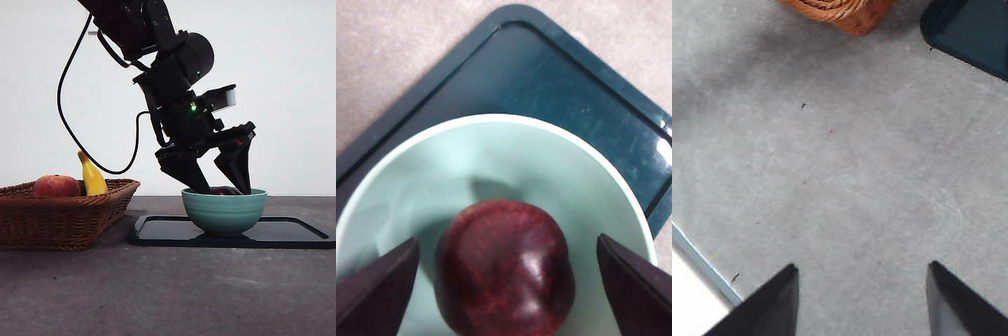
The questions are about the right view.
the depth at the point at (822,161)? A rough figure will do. 15 inches
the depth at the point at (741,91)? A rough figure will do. 18 inches
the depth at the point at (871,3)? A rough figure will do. 16 inches
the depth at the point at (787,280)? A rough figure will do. 4 inches
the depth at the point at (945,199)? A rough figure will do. 13 inches
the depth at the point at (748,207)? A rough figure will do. 16 inches
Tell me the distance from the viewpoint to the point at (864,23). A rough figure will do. 16 inches
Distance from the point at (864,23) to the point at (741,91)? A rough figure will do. 5 inches
